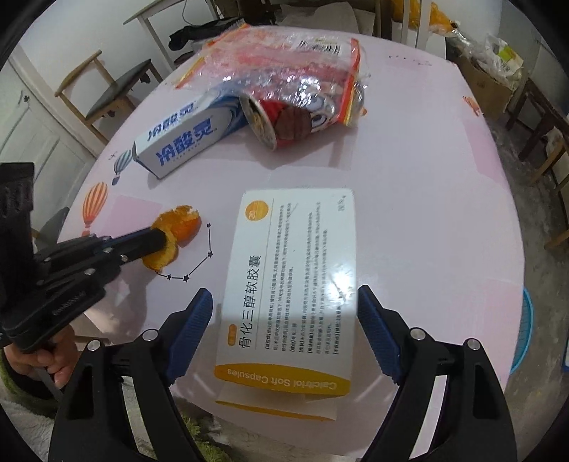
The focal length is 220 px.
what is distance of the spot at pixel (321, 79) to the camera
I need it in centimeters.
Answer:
13.1 centimeters.
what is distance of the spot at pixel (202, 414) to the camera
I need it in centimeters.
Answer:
10.9 centimeters.
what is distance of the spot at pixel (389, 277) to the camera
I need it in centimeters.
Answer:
12.4 centimeters.
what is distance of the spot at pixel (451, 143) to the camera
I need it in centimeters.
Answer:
15.4 centimeters.
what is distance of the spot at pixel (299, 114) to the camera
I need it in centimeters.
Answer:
14.3 centimeters.
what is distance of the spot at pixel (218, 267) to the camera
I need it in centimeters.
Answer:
14.9 centimeters.
